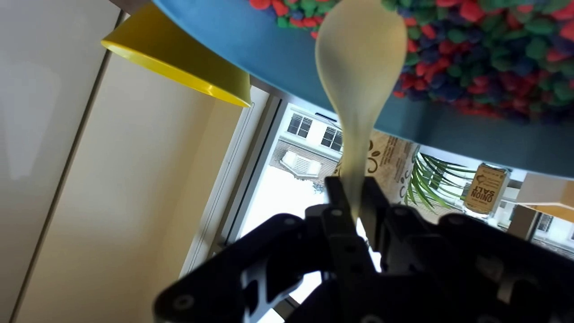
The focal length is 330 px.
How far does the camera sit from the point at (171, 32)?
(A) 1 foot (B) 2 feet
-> A
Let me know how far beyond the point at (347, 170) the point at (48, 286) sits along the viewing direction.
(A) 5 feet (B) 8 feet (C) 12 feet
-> A
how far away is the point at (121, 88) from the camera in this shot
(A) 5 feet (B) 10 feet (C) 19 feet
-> A
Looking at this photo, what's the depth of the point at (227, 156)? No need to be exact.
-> 6 feet
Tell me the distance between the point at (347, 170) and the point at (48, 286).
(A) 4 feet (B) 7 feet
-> B
